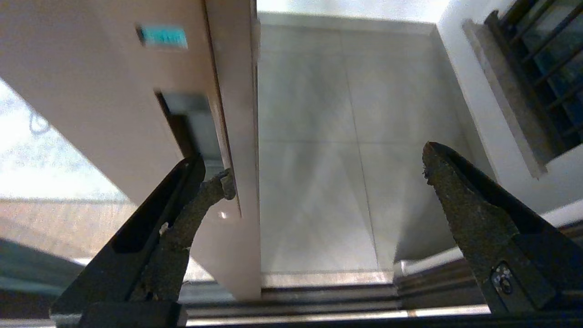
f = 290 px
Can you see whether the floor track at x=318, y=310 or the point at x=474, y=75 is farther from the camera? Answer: The point at x=474, y=75
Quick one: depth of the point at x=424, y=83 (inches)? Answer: Around 61.3 in
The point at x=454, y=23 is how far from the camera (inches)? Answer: Around 62.8 in
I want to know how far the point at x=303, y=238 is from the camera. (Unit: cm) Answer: Around 115.2 cm
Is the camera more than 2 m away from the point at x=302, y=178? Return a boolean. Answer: False
